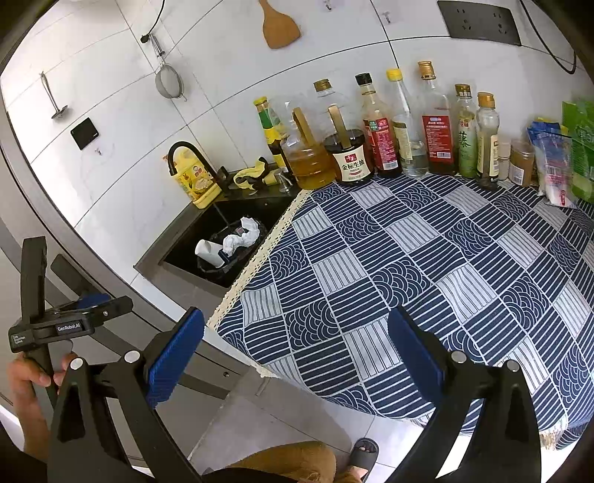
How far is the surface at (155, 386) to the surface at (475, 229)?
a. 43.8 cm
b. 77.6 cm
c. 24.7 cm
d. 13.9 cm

a

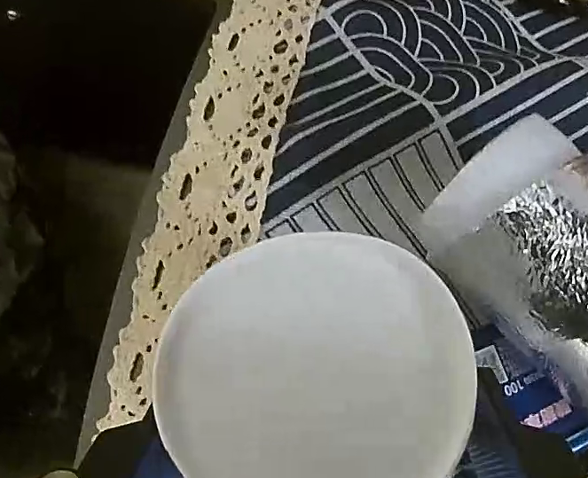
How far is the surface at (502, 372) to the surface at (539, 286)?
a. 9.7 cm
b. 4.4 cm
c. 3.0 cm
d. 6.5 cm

b

